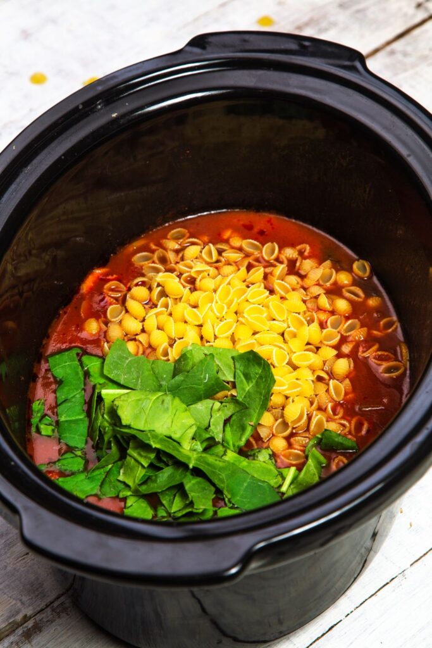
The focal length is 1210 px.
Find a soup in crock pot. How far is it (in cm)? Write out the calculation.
Position in the image: (217, 369)
Edge pixels: (30, 434), (393, 309)
Size in the image = sqrt((393 - 30)**2 + (434 - 309)**2) = 384 px
Physical size ~ 21.7 cm
Depth = focal length * physical size / size in the image = 1210 * 21.7 / 384 = 68.4 cm
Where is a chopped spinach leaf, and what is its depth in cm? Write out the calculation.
Position in the image: (70, 398)
Edge pixels: (64, 351), (75, 447)
Size in the image = sqrt((75 - 64)**2 + (447 - 351)**2) = 97 px
Physical size ~ 5.5 cm
Depth = focal length * physical size / size in the image = 1210 * 5.5 / 97 = 68.6 cm
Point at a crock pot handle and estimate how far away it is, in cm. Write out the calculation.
Position in the image: (277, 48)
Edge pixels: (190, 40), (363, 57)
Size in the image = sqrt((363 - 190)**2 + (57 - 40)**2) = 174 px
Physical size ~ 9.9 cm
Depth = focal length * physical size / size in the image = 1210 * 9.9 / 174 = 68.8 cm
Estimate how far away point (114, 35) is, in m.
0.88
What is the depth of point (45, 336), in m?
0.72
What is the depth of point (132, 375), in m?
0.67
